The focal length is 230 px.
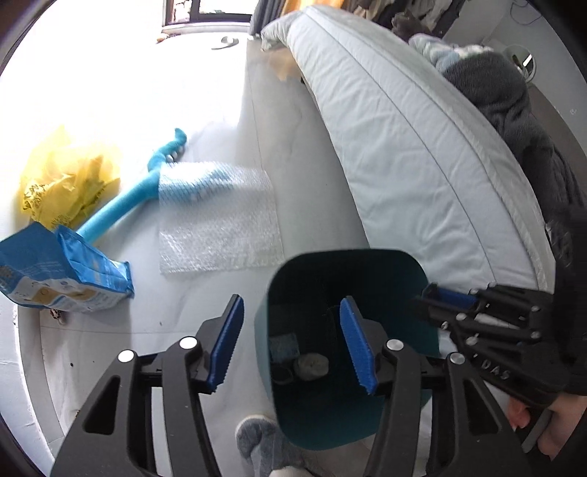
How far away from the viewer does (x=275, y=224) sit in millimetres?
566

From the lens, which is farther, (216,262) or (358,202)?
(216,262)

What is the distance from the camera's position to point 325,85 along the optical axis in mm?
474

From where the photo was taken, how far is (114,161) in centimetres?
43.2

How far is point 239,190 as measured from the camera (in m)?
0.563

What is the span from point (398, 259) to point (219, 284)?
1.197 ft

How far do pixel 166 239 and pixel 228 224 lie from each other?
157mm

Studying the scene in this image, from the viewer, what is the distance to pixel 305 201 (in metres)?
0.617

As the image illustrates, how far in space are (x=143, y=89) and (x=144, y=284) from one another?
87.5 cm

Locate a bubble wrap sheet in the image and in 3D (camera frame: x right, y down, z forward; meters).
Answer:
[220,224], at (-0.171, -0.045, 0.526)

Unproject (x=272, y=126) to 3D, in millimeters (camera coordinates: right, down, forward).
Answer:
(-68, -407, 714)

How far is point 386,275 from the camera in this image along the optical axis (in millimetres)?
322

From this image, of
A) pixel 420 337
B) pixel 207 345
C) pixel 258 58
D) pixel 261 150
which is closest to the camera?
pixel 207 345

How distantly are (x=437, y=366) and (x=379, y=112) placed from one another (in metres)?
0.392

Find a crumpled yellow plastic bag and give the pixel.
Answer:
(66, 184)

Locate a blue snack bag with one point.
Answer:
[70, 283]

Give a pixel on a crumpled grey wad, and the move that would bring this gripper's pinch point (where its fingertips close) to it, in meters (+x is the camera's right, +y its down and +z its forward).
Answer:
(311,364), offset (0.041, 0.215, 0.286)

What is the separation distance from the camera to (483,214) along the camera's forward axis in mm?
198

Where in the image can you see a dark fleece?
[514,95]

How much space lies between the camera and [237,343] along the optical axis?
438 millimetres

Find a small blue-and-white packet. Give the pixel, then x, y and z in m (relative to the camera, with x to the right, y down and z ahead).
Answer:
(283, 347), at (-0.016, 0.215, 0.432)

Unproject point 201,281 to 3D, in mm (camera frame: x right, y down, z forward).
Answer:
(-199, 85, 465)

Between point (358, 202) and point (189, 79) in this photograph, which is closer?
point (358, 202)
